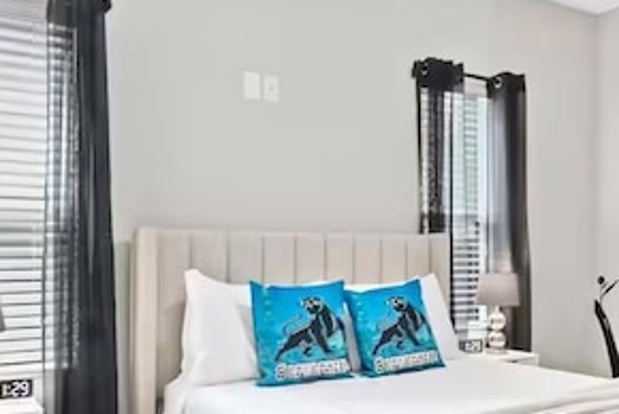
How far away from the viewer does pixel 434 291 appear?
3628 millimetres

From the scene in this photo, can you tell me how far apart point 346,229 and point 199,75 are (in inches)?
42.1

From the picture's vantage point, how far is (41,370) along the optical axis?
3146 mm

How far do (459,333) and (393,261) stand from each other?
785 mm

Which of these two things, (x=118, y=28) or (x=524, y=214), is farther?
(x=524, y=214)

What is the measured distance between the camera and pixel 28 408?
9.18 feet

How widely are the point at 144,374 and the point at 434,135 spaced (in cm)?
210

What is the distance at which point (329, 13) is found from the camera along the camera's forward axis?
401cm

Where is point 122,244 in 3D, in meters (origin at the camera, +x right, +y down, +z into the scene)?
(-0.81, 0.18, 3.37)

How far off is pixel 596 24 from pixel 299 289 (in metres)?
3.23

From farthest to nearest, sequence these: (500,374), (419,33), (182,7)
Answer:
(419,33)
(182,7)
(500,374)

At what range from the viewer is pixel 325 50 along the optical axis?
3969 mm

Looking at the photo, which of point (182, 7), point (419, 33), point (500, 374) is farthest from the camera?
point (419, 33)

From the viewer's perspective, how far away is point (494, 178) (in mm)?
4381

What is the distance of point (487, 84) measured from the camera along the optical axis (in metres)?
4.49

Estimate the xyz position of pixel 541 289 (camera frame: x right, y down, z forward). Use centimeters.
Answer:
(155, 54, 462)

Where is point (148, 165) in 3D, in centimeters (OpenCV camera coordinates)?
(-71, -18, 346)

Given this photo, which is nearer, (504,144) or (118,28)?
(118,28)

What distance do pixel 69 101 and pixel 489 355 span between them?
96.1 inches

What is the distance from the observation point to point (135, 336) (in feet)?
10.5

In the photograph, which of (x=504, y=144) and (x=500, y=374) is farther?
(x=504, y=144)

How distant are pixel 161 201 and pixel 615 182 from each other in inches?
120

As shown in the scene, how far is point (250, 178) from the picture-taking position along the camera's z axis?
12.1 ft
